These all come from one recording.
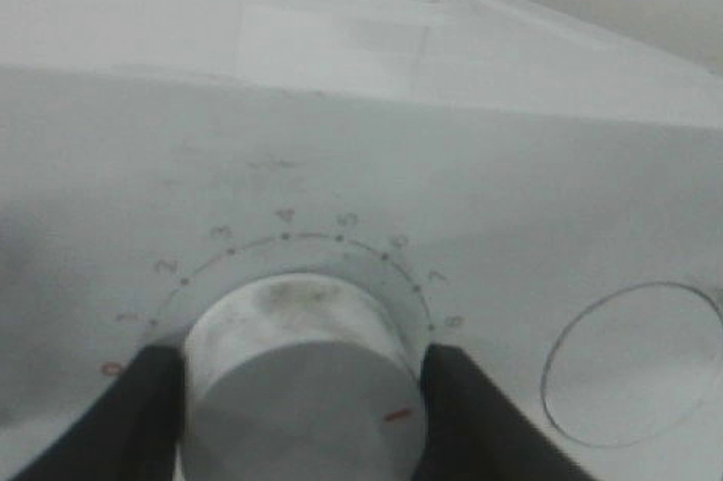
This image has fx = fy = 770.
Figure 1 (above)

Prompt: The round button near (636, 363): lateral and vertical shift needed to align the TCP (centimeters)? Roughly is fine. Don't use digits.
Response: Right six centimetres, up zero centimetres.

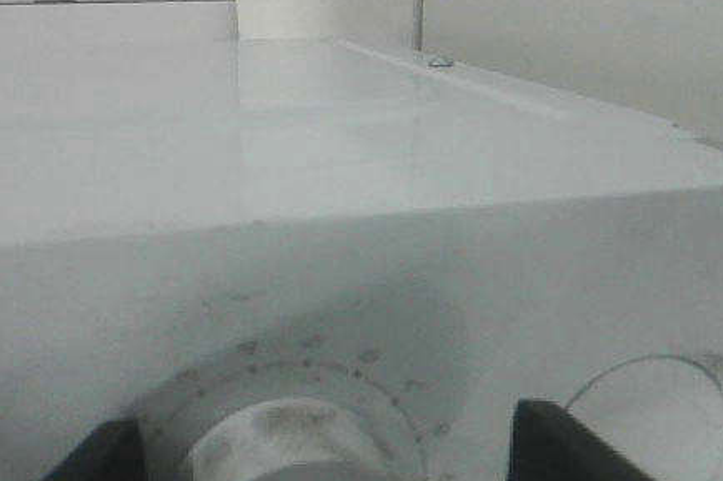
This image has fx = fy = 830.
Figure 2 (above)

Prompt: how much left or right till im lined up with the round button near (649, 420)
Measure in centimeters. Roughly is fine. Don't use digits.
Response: Right six centimetres.

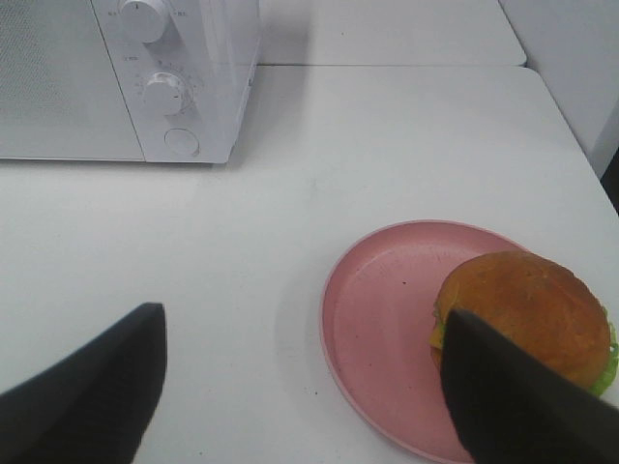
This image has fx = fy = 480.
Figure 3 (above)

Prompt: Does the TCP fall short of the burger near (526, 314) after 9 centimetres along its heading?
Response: Yep.

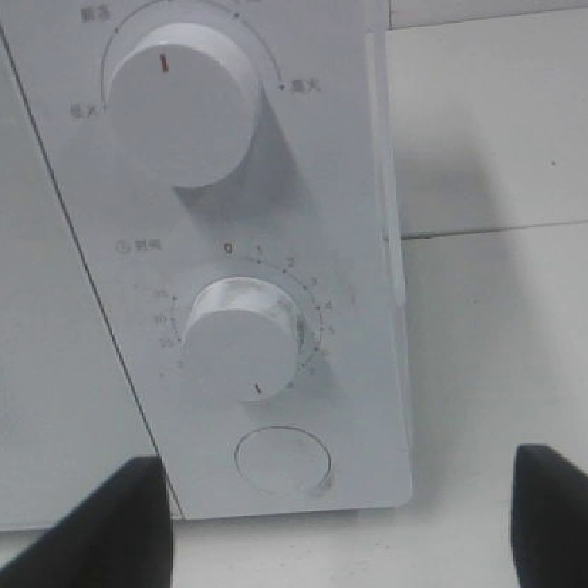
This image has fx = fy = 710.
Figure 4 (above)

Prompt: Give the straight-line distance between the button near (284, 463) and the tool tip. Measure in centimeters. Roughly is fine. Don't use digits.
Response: Fourteen centimetres.

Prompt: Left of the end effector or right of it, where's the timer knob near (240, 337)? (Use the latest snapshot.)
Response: Left.

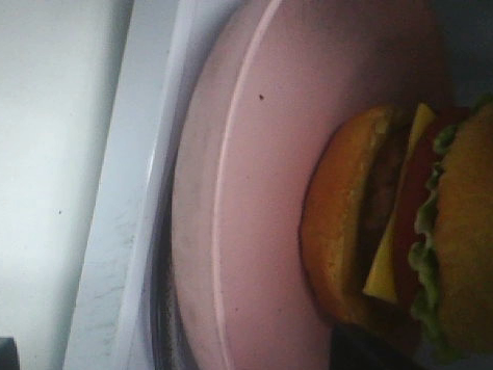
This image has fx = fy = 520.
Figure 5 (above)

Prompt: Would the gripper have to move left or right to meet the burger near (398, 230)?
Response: Right.

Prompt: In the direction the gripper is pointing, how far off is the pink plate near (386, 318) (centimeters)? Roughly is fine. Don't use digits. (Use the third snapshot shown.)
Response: Twenty-four centimetres.

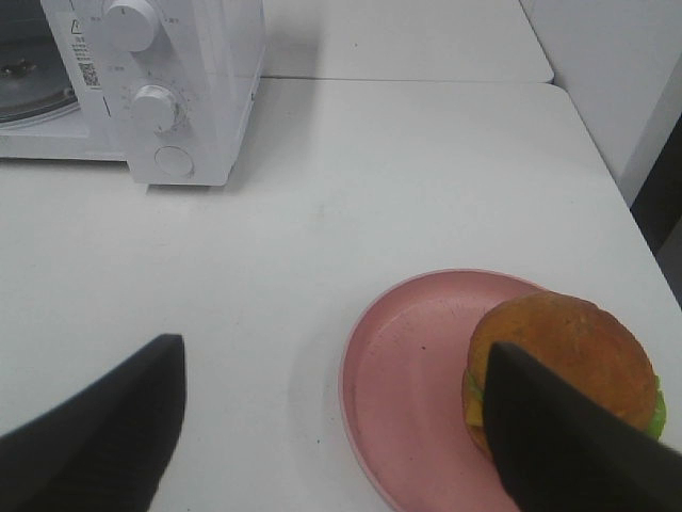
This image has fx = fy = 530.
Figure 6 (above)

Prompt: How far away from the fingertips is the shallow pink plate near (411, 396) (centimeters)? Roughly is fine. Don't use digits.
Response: Twenty-six centimetres.

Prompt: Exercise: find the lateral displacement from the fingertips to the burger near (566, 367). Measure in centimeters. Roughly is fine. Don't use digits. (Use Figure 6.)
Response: Right twelve centimetres.

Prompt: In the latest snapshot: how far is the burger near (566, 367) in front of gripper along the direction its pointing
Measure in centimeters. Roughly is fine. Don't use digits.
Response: Fourteen centimetres.

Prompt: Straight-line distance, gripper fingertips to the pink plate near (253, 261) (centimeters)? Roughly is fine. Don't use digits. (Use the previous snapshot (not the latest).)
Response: Ten centimetres.

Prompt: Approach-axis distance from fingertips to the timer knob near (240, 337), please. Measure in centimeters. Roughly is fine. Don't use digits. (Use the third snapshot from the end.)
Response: Nine centimetres.

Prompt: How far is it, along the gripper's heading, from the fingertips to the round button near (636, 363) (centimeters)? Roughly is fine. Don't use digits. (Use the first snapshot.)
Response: One centimetre.

